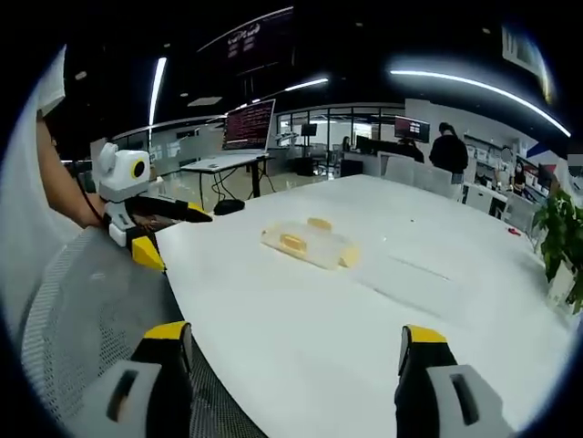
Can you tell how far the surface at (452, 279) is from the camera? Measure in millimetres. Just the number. 265
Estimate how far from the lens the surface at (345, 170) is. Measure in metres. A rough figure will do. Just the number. 4.20
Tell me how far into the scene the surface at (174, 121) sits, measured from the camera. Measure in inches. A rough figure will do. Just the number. 161
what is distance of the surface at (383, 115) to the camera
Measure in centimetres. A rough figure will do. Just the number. 410
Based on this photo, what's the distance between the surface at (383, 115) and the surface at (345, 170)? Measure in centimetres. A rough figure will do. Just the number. 217
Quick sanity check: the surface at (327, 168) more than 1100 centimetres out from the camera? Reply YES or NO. NO
